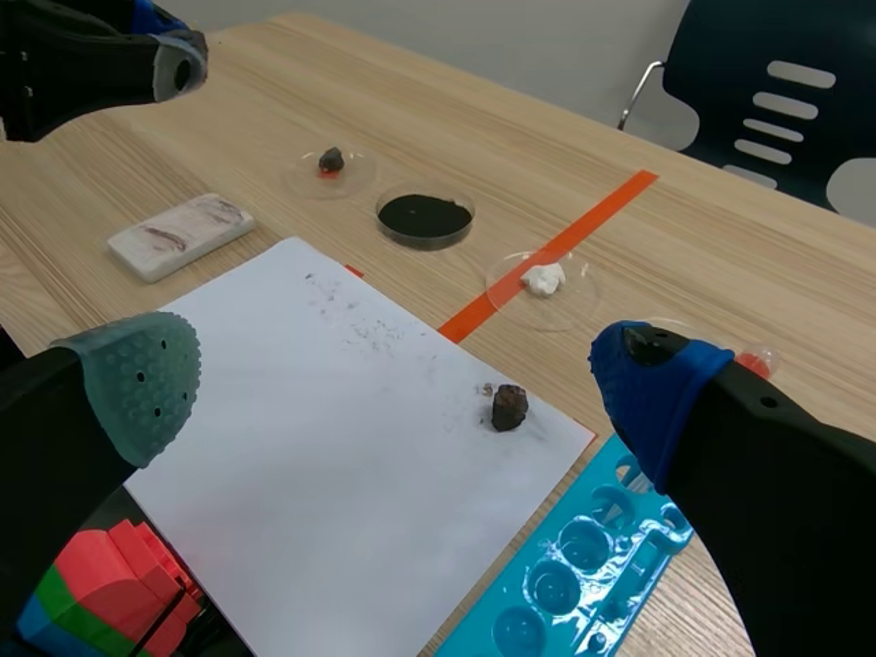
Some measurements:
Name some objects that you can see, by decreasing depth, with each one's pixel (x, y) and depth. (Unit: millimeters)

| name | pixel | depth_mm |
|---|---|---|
| dark blue chair | [783, 92] | 985 |
| clear petri dish | [305, 178] | 530 |
| dark brown rock | [331, 160] | 524 |
| clear petri dish | [420, 215] | 489 |
| black powder | [415, 216] | 489 |
| white marbled block | [155, 248] | 424 |
| white crumpled lump | [542, 281] | 422 |
| clear petri dish | [570, 305] | 421 |
| dark brown rock | [509, 404] | 331 |
| white paper sheet | [338, 479] | 313 |
| blue plastic tray | [578, 583] | 260 |
| red plastic block | [93, 570] | 236 |

